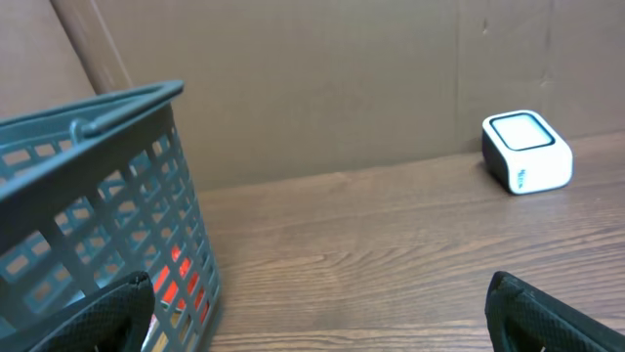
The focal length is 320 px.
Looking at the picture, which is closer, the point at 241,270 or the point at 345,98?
the point at 241,270

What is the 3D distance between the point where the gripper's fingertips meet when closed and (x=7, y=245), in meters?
0.157

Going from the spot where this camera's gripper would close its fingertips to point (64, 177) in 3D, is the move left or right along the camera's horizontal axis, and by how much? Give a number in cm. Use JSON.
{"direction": "left", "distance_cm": 14.2}

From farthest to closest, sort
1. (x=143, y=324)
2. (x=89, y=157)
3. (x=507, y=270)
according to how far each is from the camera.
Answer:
(x=507, y=270) → (x=89, y=157) → (x=143, y=324)

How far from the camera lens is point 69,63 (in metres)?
0.653

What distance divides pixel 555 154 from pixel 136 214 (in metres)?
0.537

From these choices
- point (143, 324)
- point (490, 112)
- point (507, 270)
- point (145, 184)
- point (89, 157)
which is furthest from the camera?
point (490, 112)

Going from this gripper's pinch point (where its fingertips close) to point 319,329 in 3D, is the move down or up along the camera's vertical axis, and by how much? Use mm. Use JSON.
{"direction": "down", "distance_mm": 136}

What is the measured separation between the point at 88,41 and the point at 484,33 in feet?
2.507

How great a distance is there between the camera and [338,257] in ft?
1.474

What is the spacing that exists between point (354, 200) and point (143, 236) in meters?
0.375

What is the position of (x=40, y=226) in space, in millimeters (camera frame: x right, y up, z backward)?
(-147, -26, -168)

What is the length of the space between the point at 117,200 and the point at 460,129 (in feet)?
1.931

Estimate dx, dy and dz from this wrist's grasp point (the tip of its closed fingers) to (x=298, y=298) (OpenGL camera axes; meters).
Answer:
(-0.019, -0.119, -0.303)

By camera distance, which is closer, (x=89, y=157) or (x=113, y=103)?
(x=89, y=157)

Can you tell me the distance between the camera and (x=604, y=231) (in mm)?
387

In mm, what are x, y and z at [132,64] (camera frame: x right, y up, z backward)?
(-378, 235, -653)

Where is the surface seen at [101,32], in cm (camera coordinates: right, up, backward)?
(-43.1, 29.2, -63.3)

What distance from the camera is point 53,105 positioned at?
611 millimetres

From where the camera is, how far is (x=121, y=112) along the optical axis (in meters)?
0.221

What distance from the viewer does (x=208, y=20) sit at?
59.0 cm

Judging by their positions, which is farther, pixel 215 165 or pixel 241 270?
pixel 215 165

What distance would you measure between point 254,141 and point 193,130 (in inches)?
5.48

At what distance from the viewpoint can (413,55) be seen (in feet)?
1.860

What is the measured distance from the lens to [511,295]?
7.3 cm

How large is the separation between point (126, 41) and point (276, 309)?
0.600 meters

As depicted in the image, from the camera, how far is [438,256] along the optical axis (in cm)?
41.0
